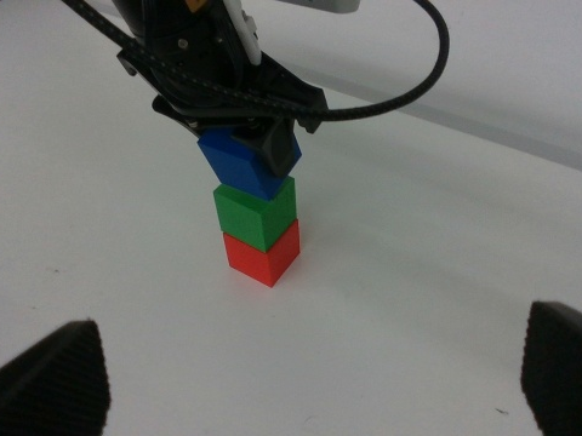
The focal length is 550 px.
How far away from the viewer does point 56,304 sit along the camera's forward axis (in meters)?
0.50

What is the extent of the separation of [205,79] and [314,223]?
26.6 cm

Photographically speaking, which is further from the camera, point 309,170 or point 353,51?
point 353,51

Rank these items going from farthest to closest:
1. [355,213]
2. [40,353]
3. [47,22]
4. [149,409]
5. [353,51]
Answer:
[47,22]
[353,51]
[355,213]
[149,409]
[40,353]

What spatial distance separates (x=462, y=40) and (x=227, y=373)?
470 millimetres

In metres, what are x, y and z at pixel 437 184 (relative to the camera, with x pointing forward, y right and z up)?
(0.601, 0.160, 0.036)

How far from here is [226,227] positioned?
18.75 inches

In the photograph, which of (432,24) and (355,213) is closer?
(355,213)

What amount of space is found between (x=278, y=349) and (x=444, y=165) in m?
0.30

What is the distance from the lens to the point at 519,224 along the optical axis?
1.838ft

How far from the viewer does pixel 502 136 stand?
2.321 ft

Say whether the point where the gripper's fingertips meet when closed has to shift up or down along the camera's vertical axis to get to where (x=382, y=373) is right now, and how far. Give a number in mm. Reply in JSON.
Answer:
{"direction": "down", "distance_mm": 95}

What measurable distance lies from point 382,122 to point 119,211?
32.8cm

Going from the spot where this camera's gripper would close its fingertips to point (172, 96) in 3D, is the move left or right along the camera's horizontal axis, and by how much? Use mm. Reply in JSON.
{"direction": "left", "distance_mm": 78}

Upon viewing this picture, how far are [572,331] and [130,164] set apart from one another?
57.7 cm

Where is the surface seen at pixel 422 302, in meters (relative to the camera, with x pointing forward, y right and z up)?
(0.496, 0.119, -0.076)

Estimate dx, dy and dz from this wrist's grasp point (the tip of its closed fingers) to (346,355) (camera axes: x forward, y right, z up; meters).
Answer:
(0.341, 0.040, -0.083)

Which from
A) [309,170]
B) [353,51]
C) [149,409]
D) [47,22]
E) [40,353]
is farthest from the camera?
[47,22]

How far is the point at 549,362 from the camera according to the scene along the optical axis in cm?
11.0

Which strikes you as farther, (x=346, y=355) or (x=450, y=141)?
(x=450, y=141)

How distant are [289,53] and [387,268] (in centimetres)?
40.9

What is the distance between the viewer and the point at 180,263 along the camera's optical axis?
528mm

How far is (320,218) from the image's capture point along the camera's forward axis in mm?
566

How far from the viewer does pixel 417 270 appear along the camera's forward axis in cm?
52.0

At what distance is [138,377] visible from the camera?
448 mm

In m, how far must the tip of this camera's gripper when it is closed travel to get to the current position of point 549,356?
0.05

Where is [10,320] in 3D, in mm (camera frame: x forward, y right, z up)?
(487, -249, -91)
